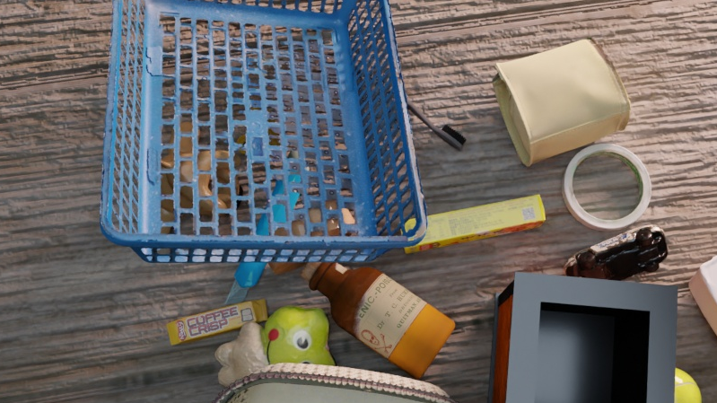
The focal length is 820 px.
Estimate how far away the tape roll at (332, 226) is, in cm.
81.1
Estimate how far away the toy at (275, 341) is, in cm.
81.0
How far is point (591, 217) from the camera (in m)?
0.872
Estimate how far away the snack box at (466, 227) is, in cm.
85.2
